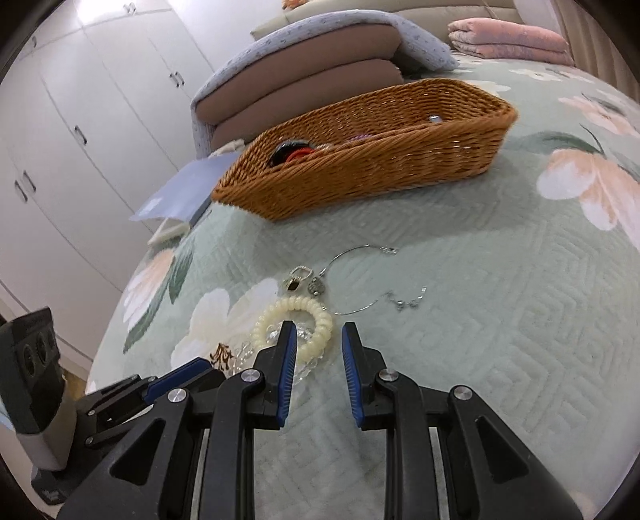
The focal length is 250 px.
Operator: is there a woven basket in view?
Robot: yes, there's a brown woven basket on the bed.
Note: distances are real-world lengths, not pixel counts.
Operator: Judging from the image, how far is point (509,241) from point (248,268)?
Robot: Roughly 217 mm.
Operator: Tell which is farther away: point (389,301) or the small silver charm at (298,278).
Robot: The small silver charm at (298,278).
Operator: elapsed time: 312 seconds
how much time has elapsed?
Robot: 312 seconds have elapsed.
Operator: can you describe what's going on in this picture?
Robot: a black gripper with blue-lined fingertips is reaching over a bed with a pale green floral cover, where some jewelry is lying in a small pile. a brown wicker basket sits behind it, with folded bedding and pillows further back. tall white cupboards line the left side of the room.
